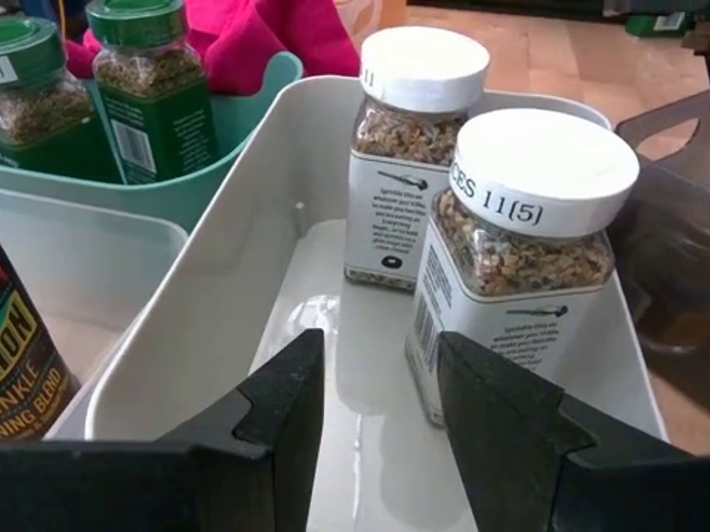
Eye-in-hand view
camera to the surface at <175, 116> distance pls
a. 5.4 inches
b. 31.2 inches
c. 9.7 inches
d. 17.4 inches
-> c
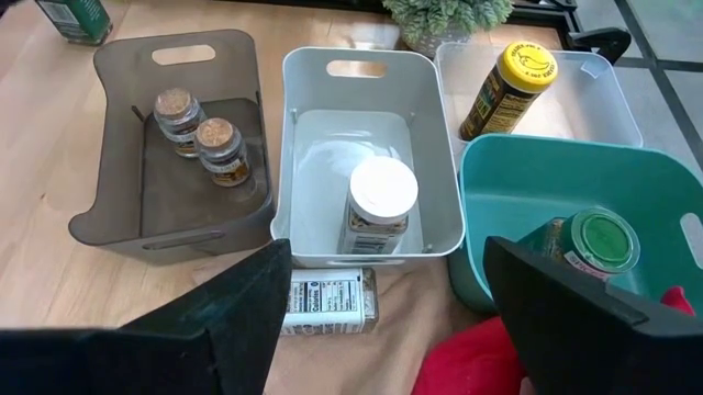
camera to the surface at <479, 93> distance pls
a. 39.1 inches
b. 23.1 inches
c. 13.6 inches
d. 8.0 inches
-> c
